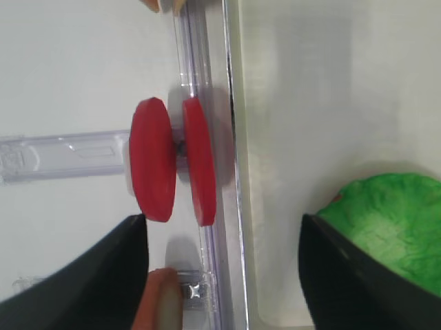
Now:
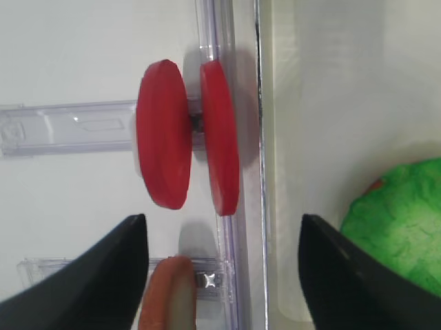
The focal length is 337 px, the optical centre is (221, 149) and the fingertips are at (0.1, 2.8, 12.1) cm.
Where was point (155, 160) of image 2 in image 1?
[146, 179]
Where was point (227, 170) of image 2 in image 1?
[206, 186]
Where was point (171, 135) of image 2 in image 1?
[158, 158]
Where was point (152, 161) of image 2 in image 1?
[144, 179]
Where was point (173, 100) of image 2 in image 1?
[160, 129]
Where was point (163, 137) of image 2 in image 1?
[152, 160]
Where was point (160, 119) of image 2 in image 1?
[149, 145]
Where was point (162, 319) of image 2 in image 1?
[151, 321]
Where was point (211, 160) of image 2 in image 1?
[193, 179]
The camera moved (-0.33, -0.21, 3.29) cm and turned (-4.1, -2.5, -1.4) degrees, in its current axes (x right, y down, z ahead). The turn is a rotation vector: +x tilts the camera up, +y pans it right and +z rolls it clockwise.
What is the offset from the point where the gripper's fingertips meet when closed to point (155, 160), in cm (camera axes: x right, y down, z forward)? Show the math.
Match in image 1: (146, 179)
Lens distortion: small
Without the rotation = (146, 179) rotated by (4.1, 2.5, 1.4) degrees = (161, 153)
Disparity in y = 153 - 160 = -7 px, too small to triangulate
Depth: about 14.9 cm
Right of the camera = (x - centre x) * depth / focal length = (155 - 221) * 14.9 / 337 = -2.9 cm
Down from the camera = (y - centre y) * depth / focal length = (160 - 149) * 14.9 / 337 = 0.5 cm
From the fingertips = (right, down, depth) - fingertips = (-2.9, 0.5, 14.9) - (0.1, 2.8, 12.1) = (-3.0, -2.3, 2.8) cm
Would closing now pinch that exact spot? no
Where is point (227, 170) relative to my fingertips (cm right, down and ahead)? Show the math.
Match in image 1: (206, 186)
Lens distortion: small
Without the rotation = (206, 186) rotated by (4.1, 2.5, 1.4) degrees = (220, 162)
Disparity in y = 162 - 170 = -8 px, too small to triangulate
Depth: about 14.9 cm
Right of the camera = (x - centre x) * depth / focal length = (227 - 221) * 14.9 / 337 = 0.3 cm
Down from the camera = (y - centre y) * depth / focal length = (170 - 149) * 14.9 / 337 = 0.9 cm
From the fingertips = (right, down, depth) - fingertips = (0.3, 0.9, 14.9) - (0.1, 2.8, 12.1) = (0.2, -1.9, 2.8) cm
Would closing now pinch that exact spot? no
